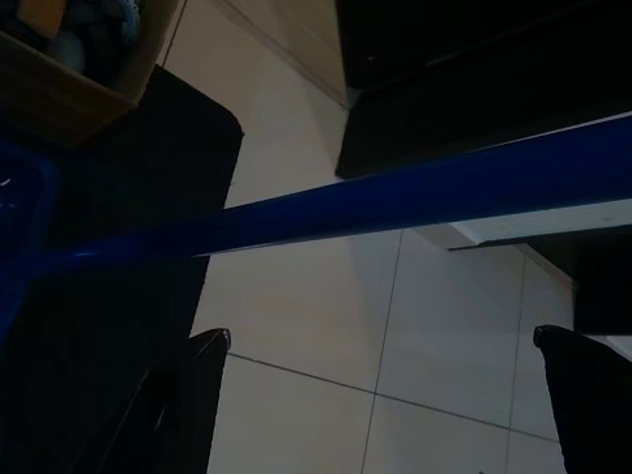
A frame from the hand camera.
Figure out the depth difference between the surface at column 434, row 256 and the closer surface at column 7, row 199
Answer: 49.2 centimeters.
By how much does the camera's distance to the surface at column 4, row 139 exceed its distance to the surface at column 563, row 169?
Answer: 45.4 centimeters.
Is it the surface at column 351, row 444 or the surface at column 299, row 200 that's farther from the camera?
Answer: The surface at column 351, row 444.
